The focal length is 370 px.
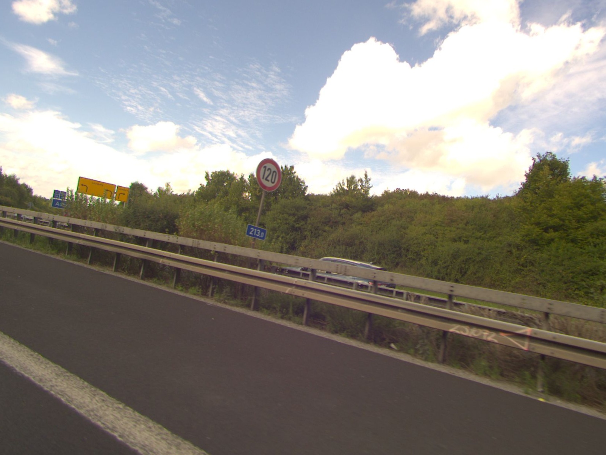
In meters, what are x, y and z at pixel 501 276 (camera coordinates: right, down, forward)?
(15.28, 3.62, 27.76)

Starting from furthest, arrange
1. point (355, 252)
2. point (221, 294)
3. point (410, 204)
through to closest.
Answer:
point (410, 204), point (355, 252), point (221, 294)

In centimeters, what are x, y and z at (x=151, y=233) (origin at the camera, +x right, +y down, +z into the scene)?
(-396, 16, 1009)

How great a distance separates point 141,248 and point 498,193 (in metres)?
45.3

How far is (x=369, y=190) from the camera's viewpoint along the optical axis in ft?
148

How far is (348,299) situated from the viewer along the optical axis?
21.2ft

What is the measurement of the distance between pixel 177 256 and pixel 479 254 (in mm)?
26524

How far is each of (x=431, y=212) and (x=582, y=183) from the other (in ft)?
45.9

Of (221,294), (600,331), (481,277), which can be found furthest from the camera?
(481,277)

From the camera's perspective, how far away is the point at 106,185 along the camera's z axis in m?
65.4

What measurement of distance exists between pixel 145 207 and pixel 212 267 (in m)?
3.43

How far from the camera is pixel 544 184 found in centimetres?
2984

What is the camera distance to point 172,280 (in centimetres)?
977

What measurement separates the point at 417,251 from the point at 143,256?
28131 millimetres

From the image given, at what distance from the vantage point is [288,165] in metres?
53.4

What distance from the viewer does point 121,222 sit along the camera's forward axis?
36.2 ft

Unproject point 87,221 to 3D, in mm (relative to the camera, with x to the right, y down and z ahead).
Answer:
(-6732, -183, 12184)

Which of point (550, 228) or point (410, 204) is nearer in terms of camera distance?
point (550, 228)

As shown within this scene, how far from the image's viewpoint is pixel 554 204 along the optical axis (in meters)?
28.5

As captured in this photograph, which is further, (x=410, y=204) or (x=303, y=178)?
(x=303, y=178)

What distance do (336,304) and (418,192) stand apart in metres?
54.1

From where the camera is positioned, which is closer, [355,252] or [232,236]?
[232,236]

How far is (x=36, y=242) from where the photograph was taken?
47.5ft
